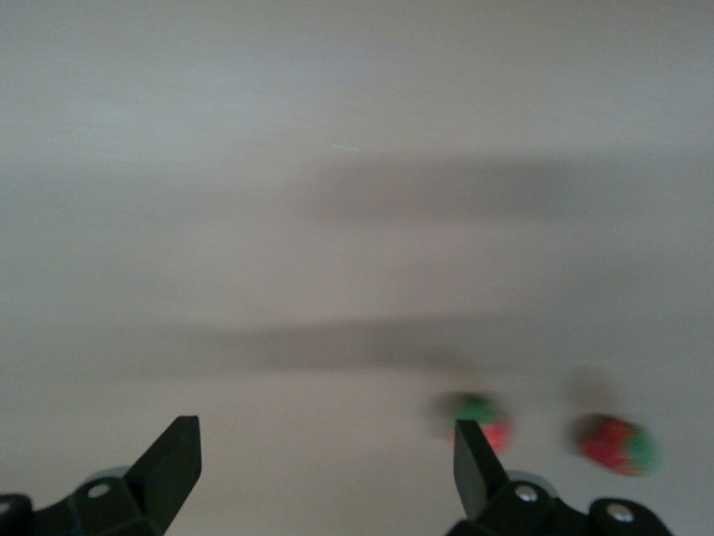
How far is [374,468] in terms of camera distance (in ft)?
0.892

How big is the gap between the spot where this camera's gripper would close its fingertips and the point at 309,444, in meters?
0.116

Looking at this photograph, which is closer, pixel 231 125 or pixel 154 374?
pixel 231 125

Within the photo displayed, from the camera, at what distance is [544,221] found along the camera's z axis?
0.742 feet

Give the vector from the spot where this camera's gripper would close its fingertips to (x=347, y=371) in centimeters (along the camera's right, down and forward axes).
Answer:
(0.4, 0.0, 8.9)

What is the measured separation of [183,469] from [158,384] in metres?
0.137

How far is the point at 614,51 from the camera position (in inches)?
7.95

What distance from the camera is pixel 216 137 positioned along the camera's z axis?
0.705 ft

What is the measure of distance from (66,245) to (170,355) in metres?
0.082

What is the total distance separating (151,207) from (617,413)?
0.294 meters

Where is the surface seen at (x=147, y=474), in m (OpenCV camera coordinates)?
(-0.056, 0.054, 0.113)

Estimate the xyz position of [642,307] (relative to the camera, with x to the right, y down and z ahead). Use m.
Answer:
(0.158, 0.021, 0.240)

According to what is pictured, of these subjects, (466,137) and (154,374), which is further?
(154,374)

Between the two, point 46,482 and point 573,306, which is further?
point 46,482

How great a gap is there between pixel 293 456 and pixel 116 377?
0.383ft

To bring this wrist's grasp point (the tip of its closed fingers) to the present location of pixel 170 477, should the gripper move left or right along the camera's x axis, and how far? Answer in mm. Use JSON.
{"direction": "left", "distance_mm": 45}

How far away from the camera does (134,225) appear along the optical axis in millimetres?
228

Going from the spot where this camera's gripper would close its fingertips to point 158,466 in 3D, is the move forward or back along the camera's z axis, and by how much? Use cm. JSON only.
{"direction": "back", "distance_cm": 4.5}

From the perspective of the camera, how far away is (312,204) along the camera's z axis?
22.5cm

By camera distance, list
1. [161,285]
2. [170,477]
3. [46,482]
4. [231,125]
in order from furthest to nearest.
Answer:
1. [46,482]
2. [161,285]
3. [231,125]
4. [170,477]

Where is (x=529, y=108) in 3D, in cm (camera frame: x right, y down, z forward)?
(8.3, -7.9, 21.0)

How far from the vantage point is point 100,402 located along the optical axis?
25.9 centimetres

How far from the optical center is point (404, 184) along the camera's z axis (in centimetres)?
22.1

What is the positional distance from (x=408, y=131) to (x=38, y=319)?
0.231 m

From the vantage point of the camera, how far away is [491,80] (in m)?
0.206

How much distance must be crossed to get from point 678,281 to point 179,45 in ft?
0.940

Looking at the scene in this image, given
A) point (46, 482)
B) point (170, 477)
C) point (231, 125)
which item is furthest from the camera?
point (46, 482)
